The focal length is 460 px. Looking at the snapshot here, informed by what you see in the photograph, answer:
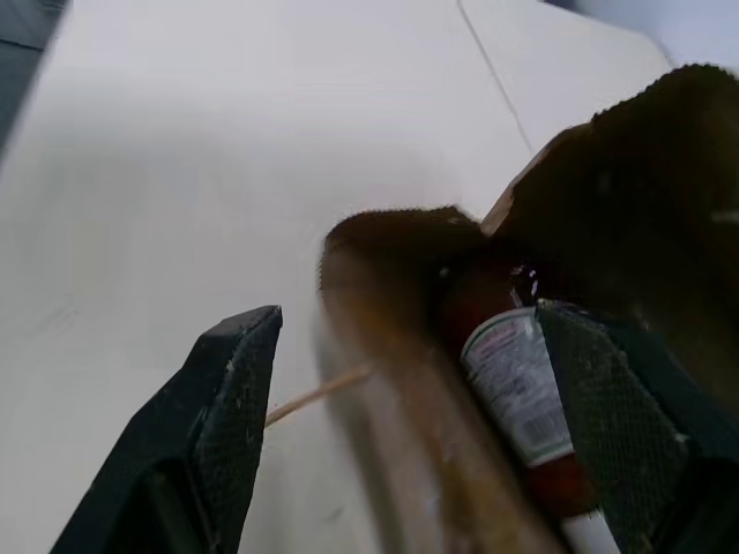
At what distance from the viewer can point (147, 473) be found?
56 millimetres

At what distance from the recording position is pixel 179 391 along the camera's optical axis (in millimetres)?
66

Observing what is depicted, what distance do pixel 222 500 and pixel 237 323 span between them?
3.0cm

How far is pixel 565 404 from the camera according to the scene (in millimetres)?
92

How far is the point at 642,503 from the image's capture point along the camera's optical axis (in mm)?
67

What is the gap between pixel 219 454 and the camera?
0.214 feet

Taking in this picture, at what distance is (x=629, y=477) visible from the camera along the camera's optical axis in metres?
0.07

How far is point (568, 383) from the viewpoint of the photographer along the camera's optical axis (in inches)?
3.53

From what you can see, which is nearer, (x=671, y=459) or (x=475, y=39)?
(x=671, y=459)

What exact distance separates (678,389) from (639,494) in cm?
1.8

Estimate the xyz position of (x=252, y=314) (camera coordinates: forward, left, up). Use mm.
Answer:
(92, 22, -8)

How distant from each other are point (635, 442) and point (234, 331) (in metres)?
0.07

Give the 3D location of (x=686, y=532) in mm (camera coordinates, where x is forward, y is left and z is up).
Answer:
(61, -44, -34)

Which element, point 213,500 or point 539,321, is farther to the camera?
point 539,321

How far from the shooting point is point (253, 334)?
8.0 cm

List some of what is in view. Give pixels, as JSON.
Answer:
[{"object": "bottle", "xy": [520, 392]}, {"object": "bag", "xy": [393, 347]}]

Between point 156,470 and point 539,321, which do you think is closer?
point 156,470
